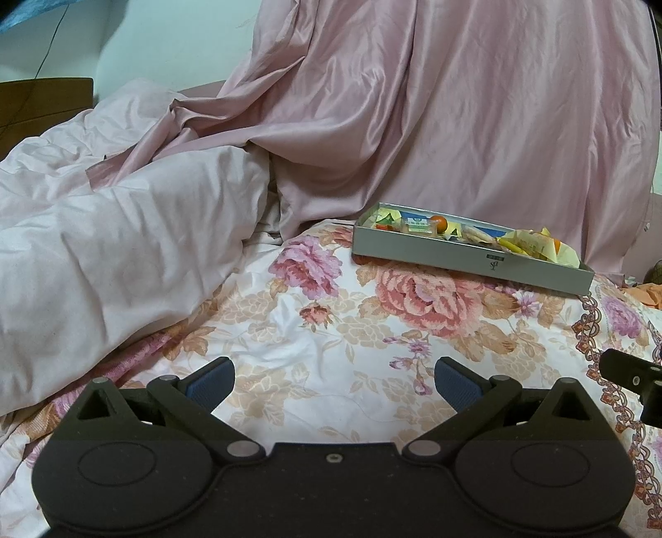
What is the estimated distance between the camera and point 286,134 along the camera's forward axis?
42.1 cm

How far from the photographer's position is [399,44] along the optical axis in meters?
0.49

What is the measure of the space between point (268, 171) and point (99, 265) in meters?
0.32

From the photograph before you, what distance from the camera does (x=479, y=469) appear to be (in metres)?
0.05

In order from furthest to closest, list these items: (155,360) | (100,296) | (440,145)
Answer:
(440,145) > (155,360) > (100,296)

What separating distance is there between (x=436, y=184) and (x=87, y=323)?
2.232 feet

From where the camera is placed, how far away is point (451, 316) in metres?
0.38

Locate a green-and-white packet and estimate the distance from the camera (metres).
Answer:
[418, 226], 0.391 metres

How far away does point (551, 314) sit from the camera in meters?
0.35

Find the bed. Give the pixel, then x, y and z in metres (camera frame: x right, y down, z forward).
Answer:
(331,331), at (-0.003, 0.055, 0.360)

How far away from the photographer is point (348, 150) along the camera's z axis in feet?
1.63

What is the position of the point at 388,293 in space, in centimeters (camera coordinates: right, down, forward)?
(7.2, 1.1, 41.1)

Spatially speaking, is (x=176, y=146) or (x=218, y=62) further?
(x=218, y=62)

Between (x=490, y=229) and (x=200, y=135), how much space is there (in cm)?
59.6

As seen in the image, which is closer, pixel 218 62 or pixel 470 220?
pixel 470 220

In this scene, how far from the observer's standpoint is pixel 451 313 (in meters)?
0.39

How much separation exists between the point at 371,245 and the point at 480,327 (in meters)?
0.18

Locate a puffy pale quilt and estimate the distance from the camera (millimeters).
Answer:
(104, 248), 209 millimeters

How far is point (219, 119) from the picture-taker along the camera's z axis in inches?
19.11

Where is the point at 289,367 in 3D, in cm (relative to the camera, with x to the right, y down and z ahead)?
(-4.3, 7.8, 28.4)
